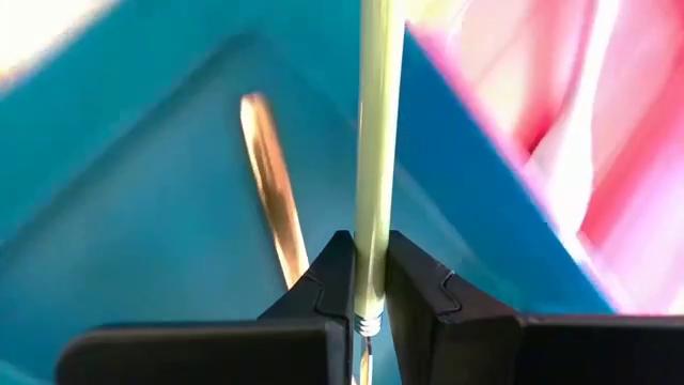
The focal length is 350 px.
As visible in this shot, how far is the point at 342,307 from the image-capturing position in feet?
0.205

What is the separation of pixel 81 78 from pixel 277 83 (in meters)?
0.077

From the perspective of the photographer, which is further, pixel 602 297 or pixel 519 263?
pixel 519 263

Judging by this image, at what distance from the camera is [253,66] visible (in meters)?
0.155

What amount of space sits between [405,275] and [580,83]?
0.233 metres

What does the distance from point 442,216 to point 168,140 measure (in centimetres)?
14.6

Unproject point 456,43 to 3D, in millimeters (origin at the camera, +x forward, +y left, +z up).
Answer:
(195, -65, 82)

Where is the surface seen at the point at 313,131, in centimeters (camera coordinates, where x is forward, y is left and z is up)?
(16.7, 1.3, 2.8)

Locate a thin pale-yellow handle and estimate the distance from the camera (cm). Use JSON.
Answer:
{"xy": [376, 139], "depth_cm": 8.2}

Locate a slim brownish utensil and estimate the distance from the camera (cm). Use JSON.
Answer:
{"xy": [271, 187], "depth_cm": 15.7}

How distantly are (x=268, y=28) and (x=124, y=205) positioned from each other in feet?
0.318

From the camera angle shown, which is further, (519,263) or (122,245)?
(519,263)

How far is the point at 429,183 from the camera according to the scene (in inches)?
7.15

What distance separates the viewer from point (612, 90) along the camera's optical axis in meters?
0.248

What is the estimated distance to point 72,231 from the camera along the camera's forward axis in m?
0.133

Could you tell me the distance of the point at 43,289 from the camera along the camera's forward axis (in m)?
0.130

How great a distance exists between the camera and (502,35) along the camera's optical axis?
20.7 centimetres

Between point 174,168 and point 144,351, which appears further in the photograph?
point 174,168

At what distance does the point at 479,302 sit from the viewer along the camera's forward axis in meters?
0.065
